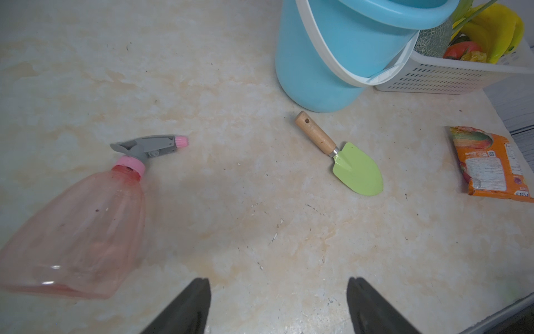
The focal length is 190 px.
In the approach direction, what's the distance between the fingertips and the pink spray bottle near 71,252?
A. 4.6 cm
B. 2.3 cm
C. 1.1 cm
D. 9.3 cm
A. 4.6 cm
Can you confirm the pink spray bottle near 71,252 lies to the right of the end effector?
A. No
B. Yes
A. No
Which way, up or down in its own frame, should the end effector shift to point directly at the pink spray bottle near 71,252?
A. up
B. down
B. down
